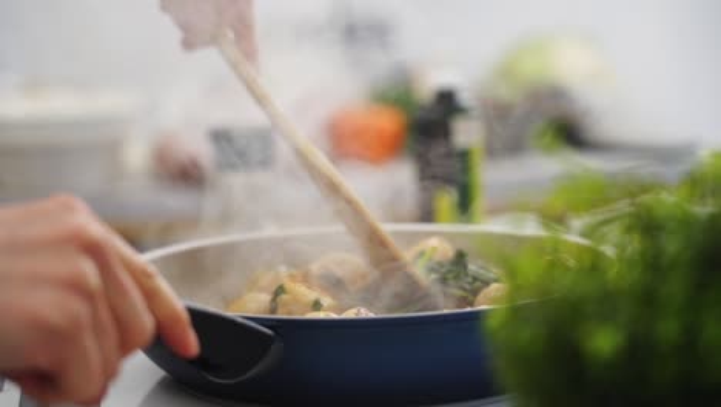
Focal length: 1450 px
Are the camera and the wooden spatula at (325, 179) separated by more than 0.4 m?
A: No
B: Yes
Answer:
B
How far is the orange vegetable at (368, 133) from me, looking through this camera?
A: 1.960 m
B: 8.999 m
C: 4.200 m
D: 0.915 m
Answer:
A
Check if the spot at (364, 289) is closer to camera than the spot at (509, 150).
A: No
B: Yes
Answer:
B
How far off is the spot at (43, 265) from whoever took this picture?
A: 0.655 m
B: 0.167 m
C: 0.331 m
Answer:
A
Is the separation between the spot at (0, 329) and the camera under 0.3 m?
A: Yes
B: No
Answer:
B
